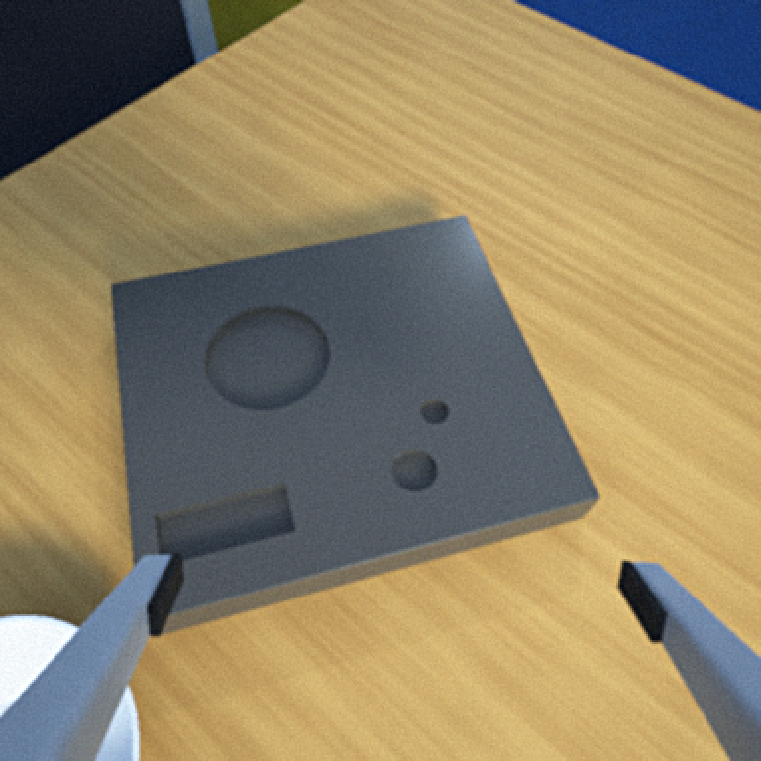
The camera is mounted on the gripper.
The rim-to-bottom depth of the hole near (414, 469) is 4 millimeters.
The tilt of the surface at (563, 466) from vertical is 90 deg.
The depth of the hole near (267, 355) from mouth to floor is 5 millimeters.
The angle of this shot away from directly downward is 31 deg.
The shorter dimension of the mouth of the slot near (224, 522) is 18 millimeters.
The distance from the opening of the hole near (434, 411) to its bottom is 4 millimeters.
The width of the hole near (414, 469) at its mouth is 16 millimeters.
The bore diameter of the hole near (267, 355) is 47 millimeters.
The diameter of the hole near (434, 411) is 10 millimeters.
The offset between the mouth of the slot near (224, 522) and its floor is 6 millimeters.
